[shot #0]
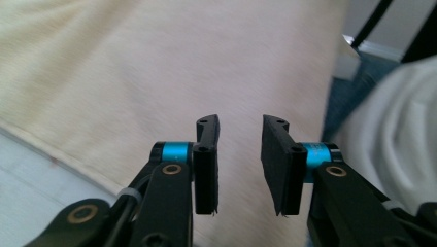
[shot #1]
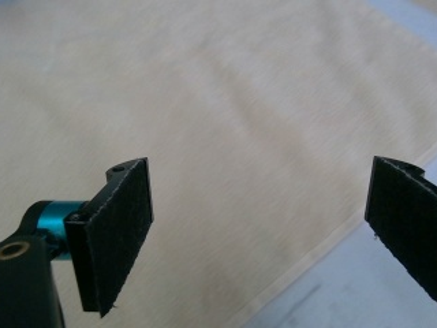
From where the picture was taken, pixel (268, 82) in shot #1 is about twenty-three centimetres away.
